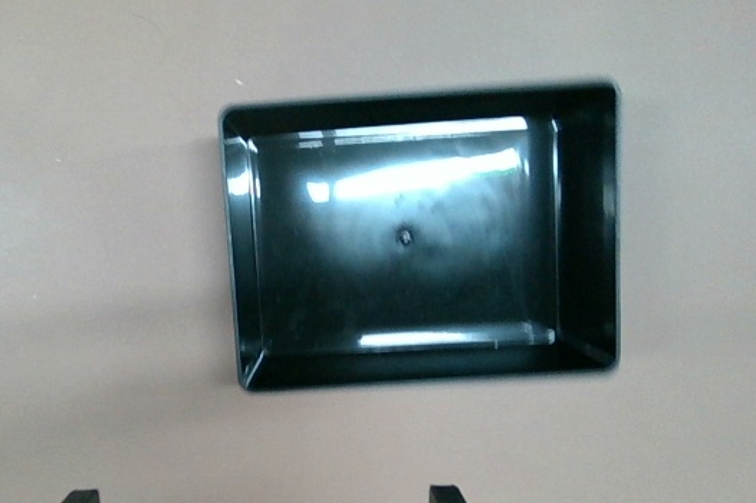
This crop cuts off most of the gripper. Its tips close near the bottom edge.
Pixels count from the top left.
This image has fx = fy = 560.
1. How far do you have to raise or lower the gripper, in its own frame, to point straight at the box near [423, 234]?
Options: up 7.4 centimetres | down 7.4 centimetres
up 7.4 centimetres
2. How far does the box near [423, 234] sit to either side of the jaws?
Options: left 13.5 centimetres | right 13.5 centimetres
right 13.5 centimetres
3. How far must the end effector move forward until its tips are level with the box near [423, 234]?
Options: 85.7 centimetres | 40.1 centimetres | 58.6 centimetres
40.1 centimetres
